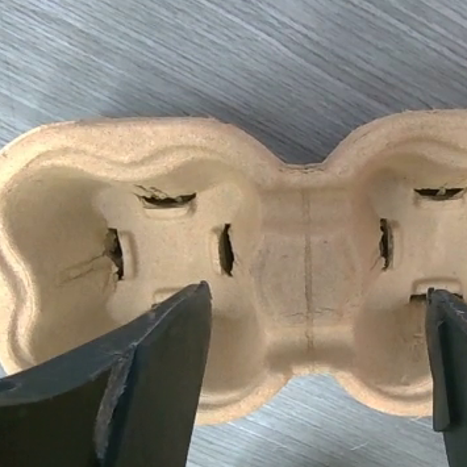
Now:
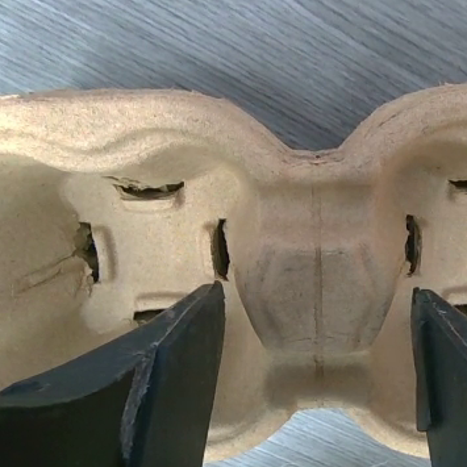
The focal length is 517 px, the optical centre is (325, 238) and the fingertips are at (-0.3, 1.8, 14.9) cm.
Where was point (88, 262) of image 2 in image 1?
[115, 261]
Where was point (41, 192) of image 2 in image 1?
[78, 202]
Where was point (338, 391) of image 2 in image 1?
[326, 358]
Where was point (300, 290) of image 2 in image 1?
[294, 272]
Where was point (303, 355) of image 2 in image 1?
[296, 329]
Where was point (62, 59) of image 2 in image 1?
[88, 93]
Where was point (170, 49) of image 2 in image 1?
[179, 84]
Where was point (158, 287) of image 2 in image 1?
[173, 283]
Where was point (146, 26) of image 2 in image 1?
[160, 66]
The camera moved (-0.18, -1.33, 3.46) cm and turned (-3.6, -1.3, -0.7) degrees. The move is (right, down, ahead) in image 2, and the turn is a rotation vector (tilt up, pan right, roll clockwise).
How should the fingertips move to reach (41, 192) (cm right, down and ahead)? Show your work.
In image 1: (78, 202)
Lens distortion: small
With the camera's turn undone = (78, 202) rotated by (3.6, 1.3, 0.7) degrees = (91, 167)
Parallax in x = 91 - 41 = 50 px
Pixels from centre = 91 - 325 = -234 px
Depth = (focal length * move right - pixels from centre * move ahead) / parallax = (517 * (-0.18) - (-234) * 3.46) / 50 = (-93.06 - (-809.64)) / 50 = 716.58 / 50 = 14.3 cm
Right of the camera = (x - centre x) * depth / focal length = (41 - 325) * 14.3 / 517 = -7.9 cm
Down from the camera = (y - centre y) * depth / focal length = (192 - 238) * 14.3 / 517 = -1.3 cm
From the fingertips = (right, down, depth) - fingertips = (-7.9, -1.3, 14.3) - (-0.3, 1.8, 14.9) = (-7.6, -3.1, -0.6) cm
Is that point where the fingertips would close? no
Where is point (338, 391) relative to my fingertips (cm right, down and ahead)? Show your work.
In image 1: (326, 358)
Lens distortion: small
With the camera's turn undone = (326, 358) rotated by (3.6, 1.3, 0.7) degrees = (336, 324)
Parallax in y = 324 - 391 = -67 px
Pixels from centre = 324 - 238 = 86 px
Depth = (focal length * move down - pixels from centre * move ahead) / parallax = (517 * (-1.33) - 86 * 3.46) / (-67) = (-687.61 - 297.56) / (-67) = -985.17 / (-67) = 14.7 cm
Right of the camera = (x - centre x) * depth / focal length = (338 - 325) * 14.7 / 517 = 0.4 cm
Down from the camera = (y - centre y) * depth / focal length = (391 - 238) * 14.7 / 517 = 4.4 cm
From the fingertips = (right, down, depth) - fingertips = (0.4, 4.4, 14.7) - (-0.3, 1.8, 14.9) = (0.7, 2.6, -0.2) cm
Is that point where the fingertips would close? maybe
